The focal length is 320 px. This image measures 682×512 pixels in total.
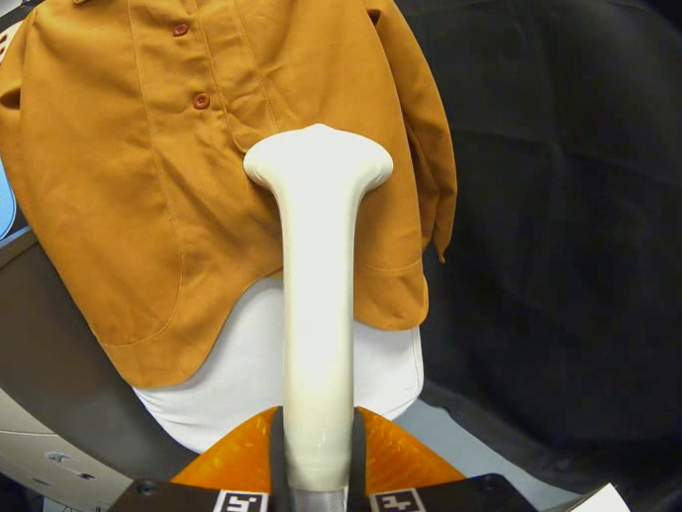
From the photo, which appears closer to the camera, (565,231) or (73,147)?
(73,147)

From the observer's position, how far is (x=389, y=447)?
98mm

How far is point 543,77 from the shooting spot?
16.24 inches

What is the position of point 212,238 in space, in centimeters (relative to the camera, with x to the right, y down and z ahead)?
(-10.9, -1.8, 26.0)

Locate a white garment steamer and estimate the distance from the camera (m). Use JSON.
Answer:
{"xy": [318, 301], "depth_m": 0.134}

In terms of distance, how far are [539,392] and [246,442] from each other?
30.35 inches

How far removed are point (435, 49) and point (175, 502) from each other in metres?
0.907

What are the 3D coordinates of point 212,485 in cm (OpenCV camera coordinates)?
(-3.7, 7.8, 6.7)

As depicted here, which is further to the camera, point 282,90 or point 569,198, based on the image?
point 569,198

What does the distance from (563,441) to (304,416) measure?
82.4 centimetres

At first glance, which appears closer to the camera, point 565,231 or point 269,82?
point 269,82

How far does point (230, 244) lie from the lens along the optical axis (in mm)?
266

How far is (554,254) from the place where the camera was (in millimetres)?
532

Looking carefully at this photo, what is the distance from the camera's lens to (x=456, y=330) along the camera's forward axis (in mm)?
857

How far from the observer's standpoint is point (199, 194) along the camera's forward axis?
0.246 meters

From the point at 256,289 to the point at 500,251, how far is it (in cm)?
57.8

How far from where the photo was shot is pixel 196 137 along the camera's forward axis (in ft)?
0.781

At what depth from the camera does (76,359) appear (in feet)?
0.782

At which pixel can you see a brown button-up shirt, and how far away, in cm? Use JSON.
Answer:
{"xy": [175, 152], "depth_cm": 23.5}
